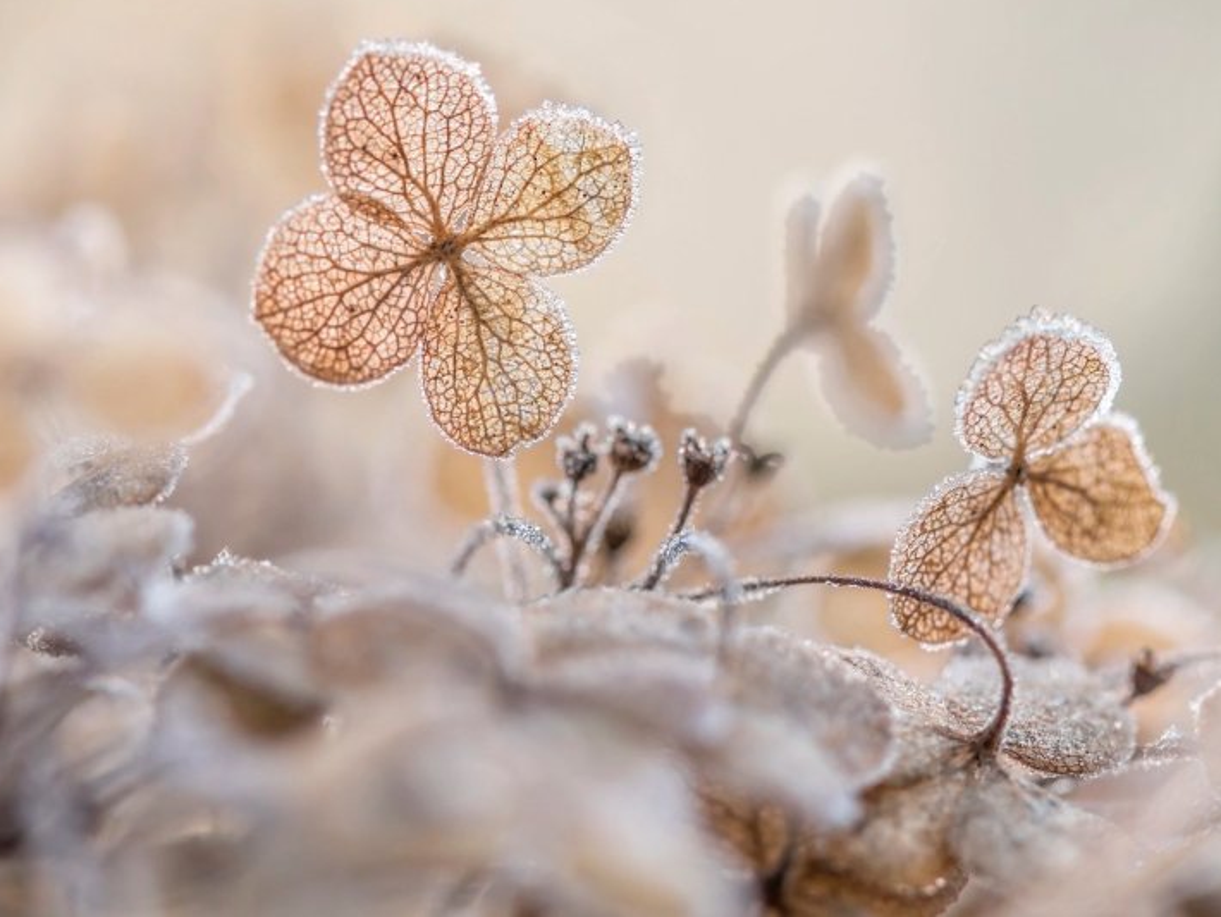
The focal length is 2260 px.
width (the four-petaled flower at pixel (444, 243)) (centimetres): 2.5
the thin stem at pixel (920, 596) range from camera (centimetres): 14.9
